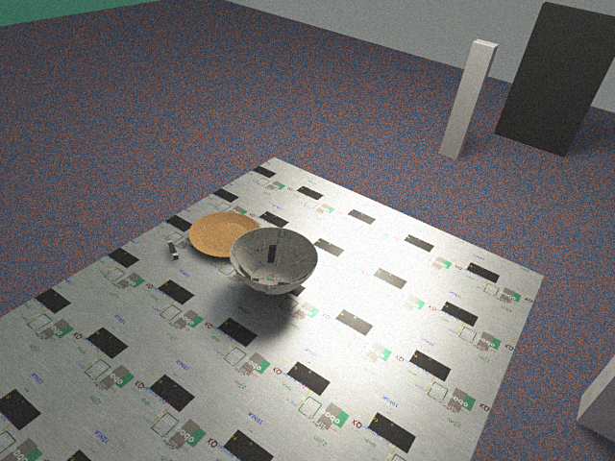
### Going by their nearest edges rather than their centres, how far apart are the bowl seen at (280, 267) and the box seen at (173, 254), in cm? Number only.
14.0

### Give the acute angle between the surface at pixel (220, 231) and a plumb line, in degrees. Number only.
90

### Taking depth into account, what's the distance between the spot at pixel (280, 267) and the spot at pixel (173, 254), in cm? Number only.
23.7

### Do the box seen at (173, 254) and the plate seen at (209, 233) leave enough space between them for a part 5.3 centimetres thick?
Nope

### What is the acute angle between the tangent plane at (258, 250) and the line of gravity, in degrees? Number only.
36

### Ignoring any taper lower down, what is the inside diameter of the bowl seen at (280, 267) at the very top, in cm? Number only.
17.9

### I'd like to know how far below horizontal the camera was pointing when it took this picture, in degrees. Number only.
38

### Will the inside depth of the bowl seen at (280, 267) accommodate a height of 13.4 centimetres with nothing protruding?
Nope

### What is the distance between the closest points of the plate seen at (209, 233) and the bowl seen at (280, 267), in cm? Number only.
3.6

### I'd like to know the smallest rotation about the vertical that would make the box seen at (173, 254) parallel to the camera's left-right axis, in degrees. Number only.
63

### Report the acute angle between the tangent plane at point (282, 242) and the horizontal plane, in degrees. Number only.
59

